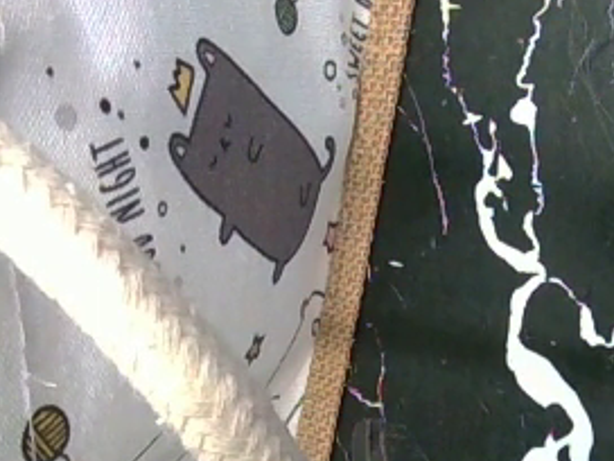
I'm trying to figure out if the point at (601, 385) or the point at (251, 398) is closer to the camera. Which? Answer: the point at (251, 398)
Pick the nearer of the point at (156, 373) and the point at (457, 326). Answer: the point at (156, 373)
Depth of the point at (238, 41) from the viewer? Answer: 8.0 inches
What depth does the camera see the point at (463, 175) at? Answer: 9.5 inches
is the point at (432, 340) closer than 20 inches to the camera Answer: yes
